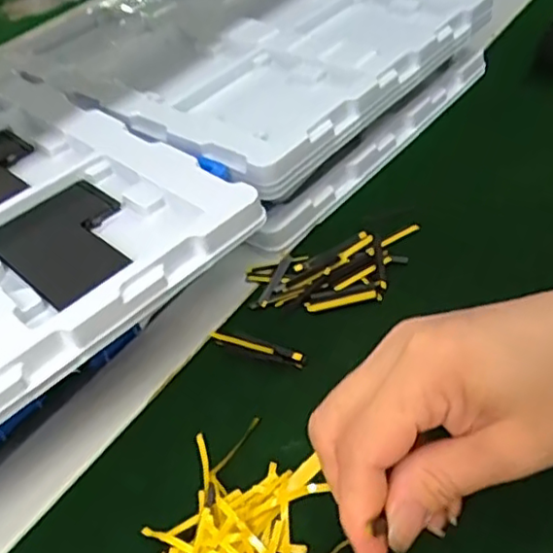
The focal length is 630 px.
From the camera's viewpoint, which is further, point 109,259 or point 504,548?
point 109,259

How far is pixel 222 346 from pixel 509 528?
0.166 meters

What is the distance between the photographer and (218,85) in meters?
0.473

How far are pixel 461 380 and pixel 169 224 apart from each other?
173 mm

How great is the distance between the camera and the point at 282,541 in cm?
26.8

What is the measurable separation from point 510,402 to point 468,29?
0.379 meters

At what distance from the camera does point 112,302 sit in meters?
0.277

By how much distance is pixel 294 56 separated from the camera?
1.551 ft

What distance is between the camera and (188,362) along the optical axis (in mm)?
350

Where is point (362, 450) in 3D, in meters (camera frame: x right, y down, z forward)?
(0.028, 0.057, 0.210)

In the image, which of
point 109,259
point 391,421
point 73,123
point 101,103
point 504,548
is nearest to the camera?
point 391,421

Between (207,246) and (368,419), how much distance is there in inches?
5.08

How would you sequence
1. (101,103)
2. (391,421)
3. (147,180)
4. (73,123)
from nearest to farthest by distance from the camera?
(391,421) → (147,180) → (73,123) → (101,103)

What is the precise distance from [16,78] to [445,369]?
0.400 m

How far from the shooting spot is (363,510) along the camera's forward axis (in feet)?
0.690

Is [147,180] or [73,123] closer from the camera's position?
[147,180]

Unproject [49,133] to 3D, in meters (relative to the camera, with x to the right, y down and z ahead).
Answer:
(-0.146, -0.092, 0.402)

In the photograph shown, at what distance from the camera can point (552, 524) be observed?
0.260 metres

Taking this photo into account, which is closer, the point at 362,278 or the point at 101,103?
the point at 362,278

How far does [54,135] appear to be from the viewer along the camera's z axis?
0.397 metres

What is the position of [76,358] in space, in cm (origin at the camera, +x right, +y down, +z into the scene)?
(-8.7, 3.5, 27.3)

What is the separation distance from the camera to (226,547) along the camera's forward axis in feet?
0.854

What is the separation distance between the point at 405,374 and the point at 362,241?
19.0 cm
